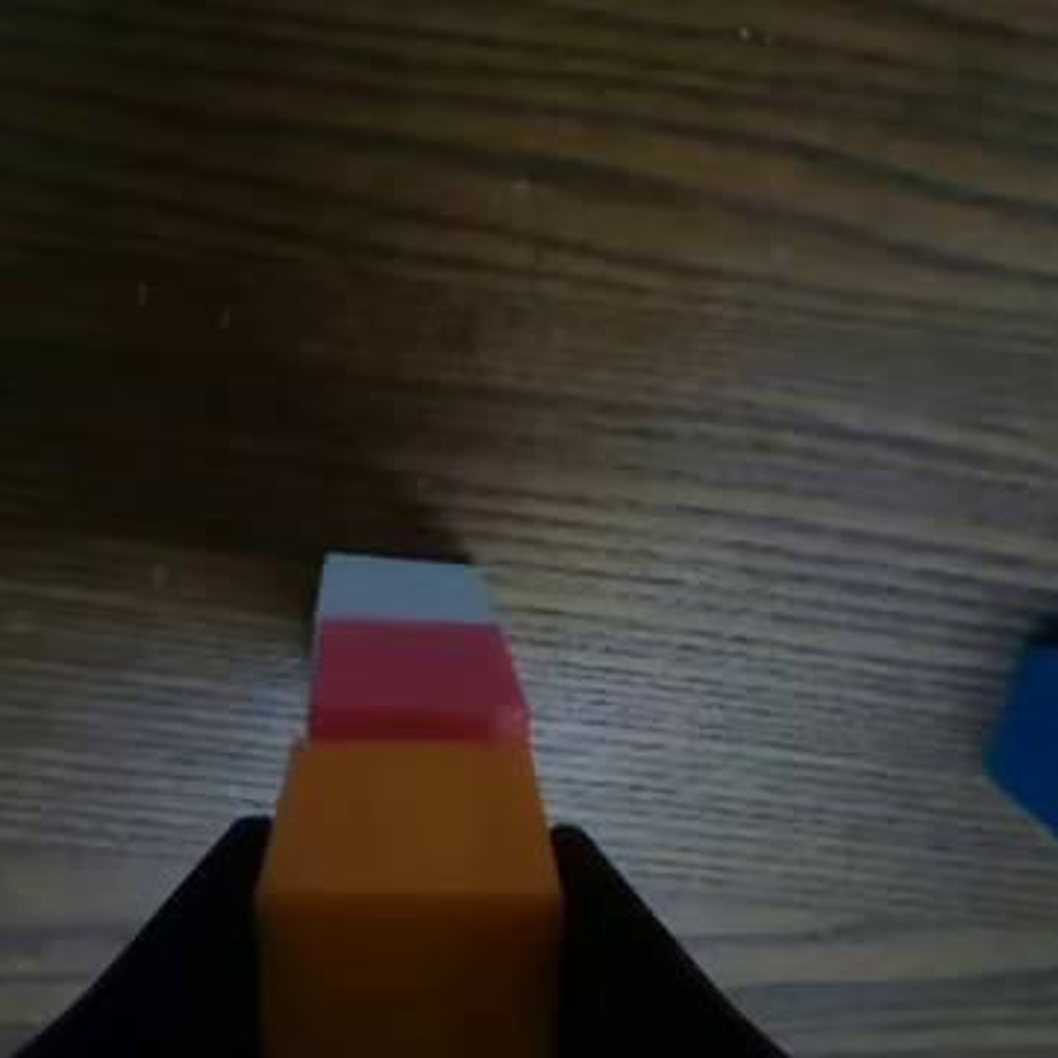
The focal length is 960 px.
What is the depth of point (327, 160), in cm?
14.2
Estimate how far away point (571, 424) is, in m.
0.154
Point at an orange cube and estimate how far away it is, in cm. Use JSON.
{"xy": [407, 897], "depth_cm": 7.9}
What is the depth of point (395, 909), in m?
0.079
